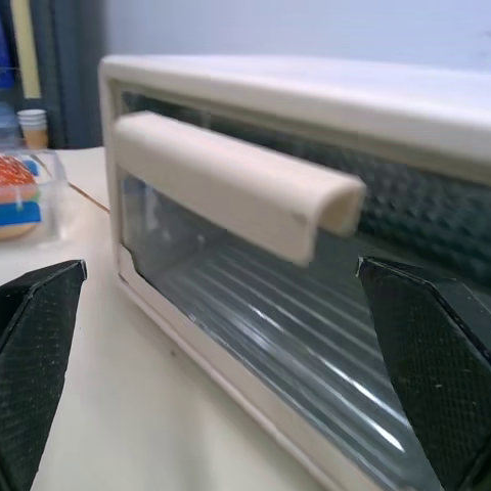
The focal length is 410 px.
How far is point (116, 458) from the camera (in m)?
0.22
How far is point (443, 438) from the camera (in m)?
0.07
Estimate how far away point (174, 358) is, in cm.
28.2
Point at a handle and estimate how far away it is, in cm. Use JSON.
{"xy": [264, 194], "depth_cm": 13.8}
